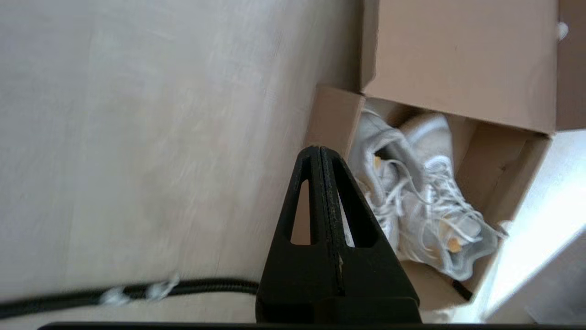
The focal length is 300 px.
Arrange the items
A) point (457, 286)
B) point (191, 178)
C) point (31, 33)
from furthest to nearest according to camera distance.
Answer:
1. point (457, 286)
2. point (191, 178)
3. point (31, 33)

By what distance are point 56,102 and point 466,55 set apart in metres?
0.482

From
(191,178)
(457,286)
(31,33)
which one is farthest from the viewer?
(457,286)

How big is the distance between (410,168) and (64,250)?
46.1 centimetres

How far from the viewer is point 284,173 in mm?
451

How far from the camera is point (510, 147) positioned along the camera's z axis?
480 mm

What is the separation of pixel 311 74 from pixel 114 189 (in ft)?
0.995

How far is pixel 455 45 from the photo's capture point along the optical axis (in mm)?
351

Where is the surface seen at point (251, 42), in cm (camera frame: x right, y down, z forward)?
(-5.4, -15.9, 37.3)

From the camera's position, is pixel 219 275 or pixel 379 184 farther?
pixel 219 275

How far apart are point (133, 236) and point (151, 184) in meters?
0.081

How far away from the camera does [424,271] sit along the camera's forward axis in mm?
569

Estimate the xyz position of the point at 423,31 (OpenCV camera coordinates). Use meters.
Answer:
(0.145, -0.153, 0.329)

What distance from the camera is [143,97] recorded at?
1.163 ft

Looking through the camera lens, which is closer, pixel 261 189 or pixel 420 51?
pixel 420 51

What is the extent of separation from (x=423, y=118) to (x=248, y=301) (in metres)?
0.414

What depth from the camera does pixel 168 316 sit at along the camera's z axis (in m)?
0.459

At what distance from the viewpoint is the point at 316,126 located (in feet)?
1.336

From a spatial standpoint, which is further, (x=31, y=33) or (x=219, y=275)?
(x=219, y=275)

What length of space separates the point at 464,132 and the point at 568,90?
0.495 ft

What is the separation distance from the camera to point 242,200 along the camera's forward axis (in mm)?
445

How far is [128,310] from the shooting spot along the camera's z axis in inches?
17.51

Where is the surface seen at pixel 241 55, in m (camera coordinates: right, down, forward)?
(-0.066, -0.143, 0.374)
